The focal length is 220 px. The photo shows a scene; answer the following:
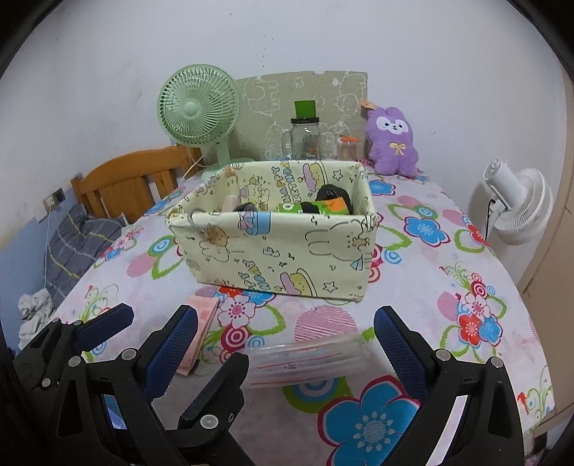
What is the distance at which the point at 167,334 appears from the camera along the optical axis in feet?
0.262

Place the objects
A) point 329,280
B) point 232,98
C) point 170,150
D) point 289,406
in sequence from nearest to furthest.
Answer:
point 289,406 → point 329,280 → point 232,98 → point 170,150

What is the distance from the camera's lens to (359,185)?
0.226 metres

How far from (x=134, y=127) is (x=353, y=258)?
3.090 ft

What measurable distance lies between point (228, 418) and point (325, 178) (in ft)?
0.924

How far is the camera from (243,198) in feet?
1.088

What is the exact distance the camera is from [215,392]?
7.2cm

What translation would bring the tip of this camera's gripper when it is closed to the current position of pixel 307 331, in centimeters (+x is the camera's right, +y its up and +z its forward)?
(2.0, -4.3, 6.4)

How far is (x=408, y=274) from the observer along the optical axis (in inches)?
9.14

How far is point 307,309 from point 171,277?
0.609 feet

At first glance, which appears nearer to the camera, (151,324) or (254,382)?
(254,382)

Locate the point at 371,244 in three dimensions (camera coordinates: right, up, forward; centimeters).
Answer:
(6.8, 0.1, 16.6)

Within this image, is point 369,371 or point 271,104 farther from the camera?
point 271,104

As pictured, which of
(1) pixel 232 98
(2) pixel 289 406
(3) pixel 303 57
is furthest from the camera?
(3) pixel 303 57

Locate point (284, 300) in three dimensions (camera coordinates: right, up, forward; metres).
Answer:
(-0.001, -0.057, 0.224)

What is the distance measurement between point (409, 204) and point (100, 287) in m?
0.562

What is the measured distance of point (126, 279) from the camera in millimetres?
272

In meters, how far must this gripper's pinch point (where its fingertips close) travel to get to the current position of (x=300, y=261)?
0.067

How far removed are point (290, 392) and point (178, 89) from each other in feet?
1.902

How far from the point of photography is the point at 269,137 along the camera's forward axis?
63.9 cm

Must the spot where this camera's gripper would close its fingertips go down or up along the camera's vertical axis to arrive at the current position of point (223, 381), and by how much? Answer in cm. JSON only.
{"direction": "down", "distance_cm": 2.2}

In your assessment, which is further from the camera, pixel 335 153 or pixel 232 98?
pixel 335 153

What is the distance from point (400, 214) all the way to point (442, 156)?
0.455m

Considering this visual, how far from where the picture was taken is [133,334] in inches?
7.61

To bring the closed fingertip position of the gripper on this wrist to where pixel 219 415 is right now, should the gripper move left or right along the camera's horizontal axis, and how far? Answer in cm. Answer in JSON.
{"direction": "left", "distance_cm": 2.7}

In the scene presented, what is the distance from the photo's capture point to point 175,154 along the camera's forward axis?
0.668 metres

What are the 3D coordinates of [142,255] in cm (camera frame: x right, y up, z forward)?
(-24.2, -1.7, 31.8)
